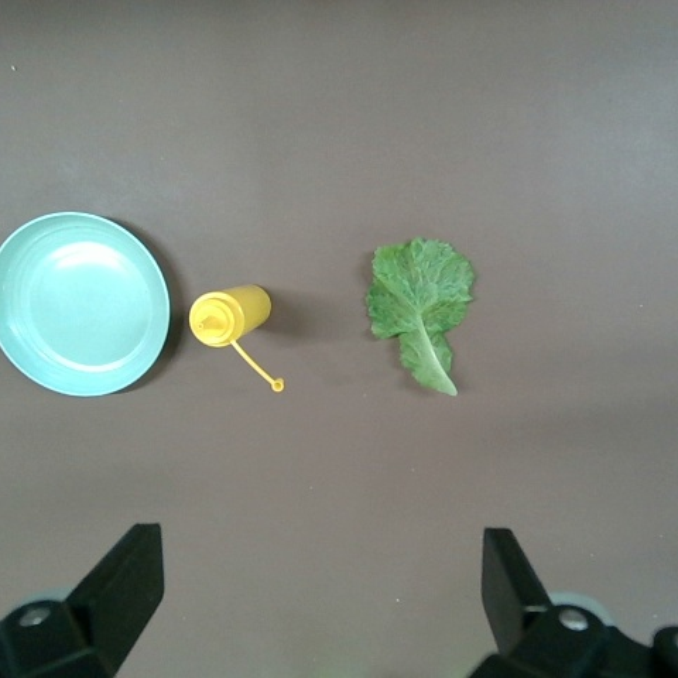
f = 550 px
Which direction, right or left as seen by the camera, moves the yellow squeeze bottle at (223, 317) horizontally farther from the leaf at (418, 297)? Left.
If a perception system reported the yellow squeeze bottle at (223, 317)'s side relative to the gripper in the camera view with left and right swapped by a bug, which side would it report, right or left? Right.
